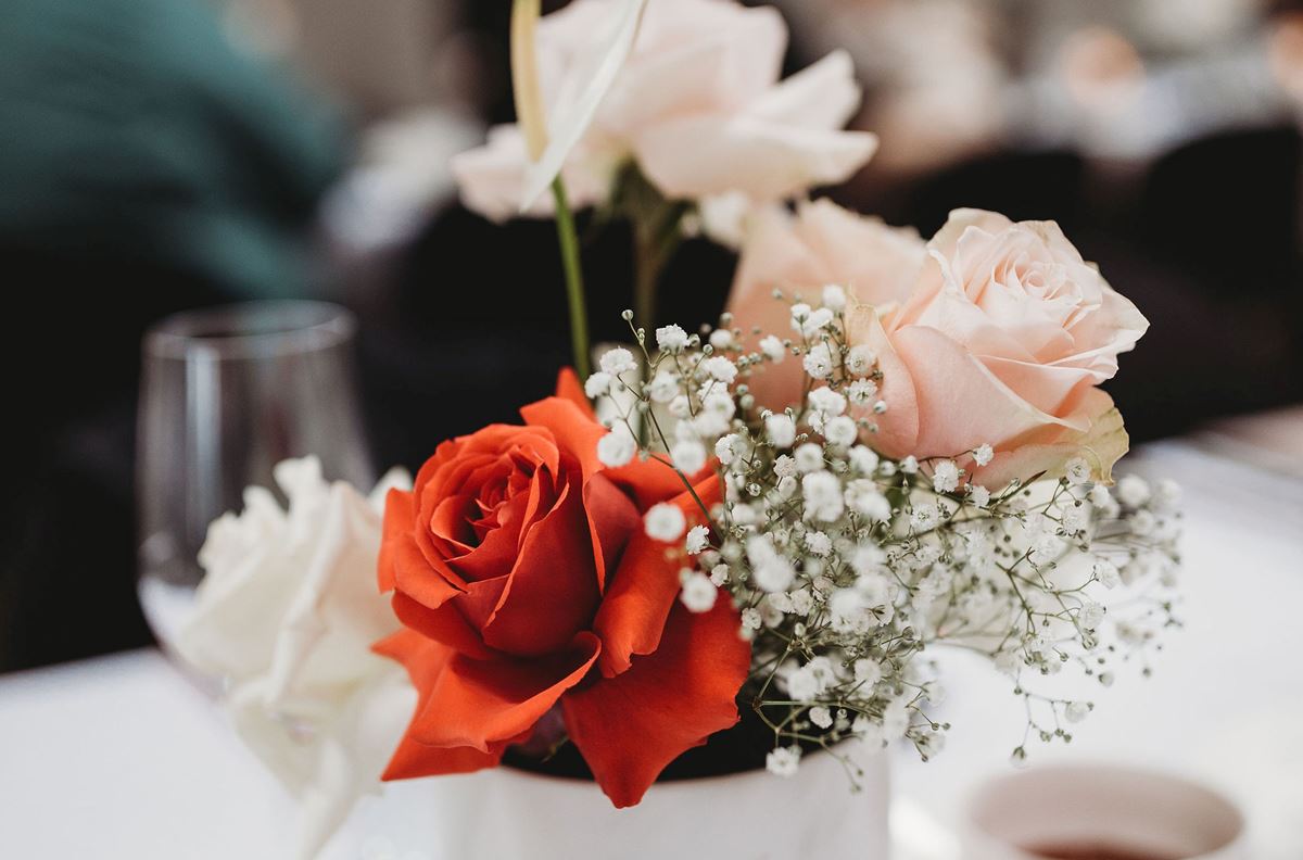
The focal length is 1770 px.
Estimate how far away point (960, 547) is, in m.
0.421
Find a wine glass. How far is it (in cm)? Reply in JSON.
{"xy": [233, 426], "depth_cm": 66.2}
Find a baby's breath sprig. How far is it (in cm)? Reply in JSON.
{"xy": [877, 541], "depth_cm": 42.2}
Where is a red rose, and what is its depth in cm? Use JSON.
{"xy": [553, 604], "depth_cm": 42.5}
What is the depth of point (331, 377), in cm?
68.5
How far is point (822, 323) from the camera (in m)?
0.423
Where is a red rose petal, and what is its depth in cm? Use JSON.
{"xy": [660, 703], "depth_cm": 41.9}
